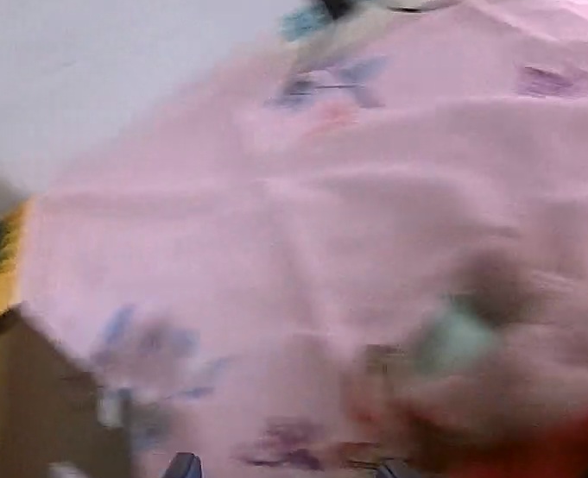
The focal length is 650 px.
Of point (569, 212) and point (271, 171), the camera is closer to point (569, 212).
Checking point (22, 137) against point (203, 243), the farther from the camera turns out to be point (22, 137).
The camera is separated from point (329, 153) by 19.4 inches.
The camera is separated from point (577, 371) by 8.1 inches.
Seen from the camera, point (467, 107) lies at a depth of 17.5 inches.
A string stretched from point (577, 371) to point (329, 153) would measure 12.4 inches.
